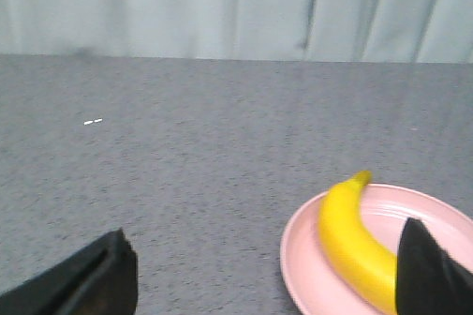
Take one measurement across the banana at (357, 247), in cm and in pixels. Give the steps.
Real size ≈ 12.1 cm
Opposite edges: (338, 182), (375, 307)
Apparent size = √((375 - 338)² + (307 - 182)²) = 130 px
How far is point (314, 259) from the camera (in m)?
0.410
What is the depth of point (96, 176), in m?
0.491
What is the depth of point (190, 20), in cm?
68.8
